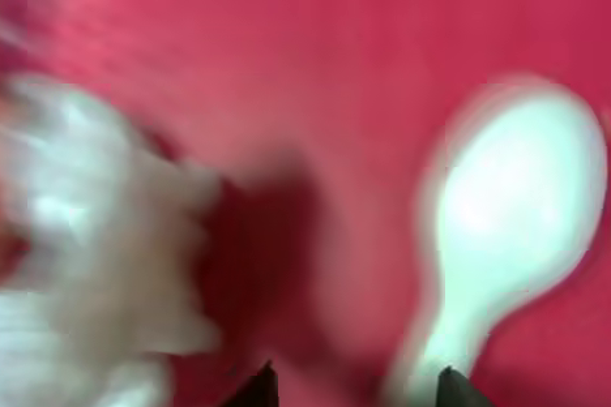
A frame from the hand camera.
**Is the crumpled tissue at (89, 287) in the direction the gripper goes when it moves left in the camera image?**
yes

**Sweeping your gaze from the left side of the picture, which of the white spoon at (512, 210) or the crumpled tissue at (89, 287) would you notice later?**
the white spoon

